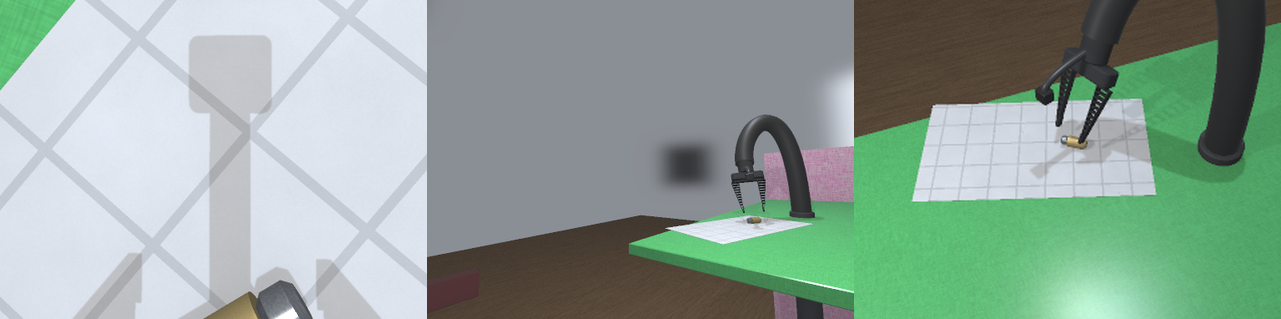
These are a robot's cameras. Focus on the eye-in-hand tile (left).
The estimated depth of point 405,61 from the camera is 6.0 in.
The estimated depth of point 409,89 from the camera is 6.0 in.
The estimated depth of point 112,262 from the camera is 6.4 in.
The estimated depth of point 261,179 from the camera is 6.2 in.
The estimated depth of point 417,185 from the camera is 5.9 in.
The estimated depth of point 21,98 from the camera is 6.6 in.
